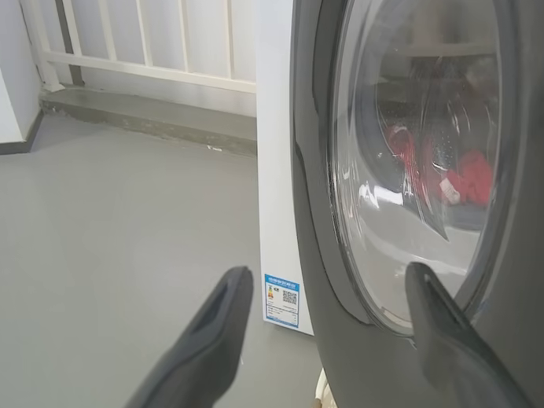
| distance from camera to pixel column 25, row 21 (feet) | 5.0 |
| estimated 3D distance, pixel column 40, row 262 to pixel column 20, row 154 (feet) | 2.4 |
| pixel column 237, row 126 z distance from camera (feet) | 4.7 |
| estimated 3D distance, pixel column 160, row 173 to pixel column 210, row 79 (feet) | 1.2 |
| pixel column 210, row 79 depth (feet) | 4.6 |
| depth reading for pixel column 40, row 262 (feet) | 3.1 |
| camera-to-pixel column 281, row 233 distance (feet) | 2.1 |
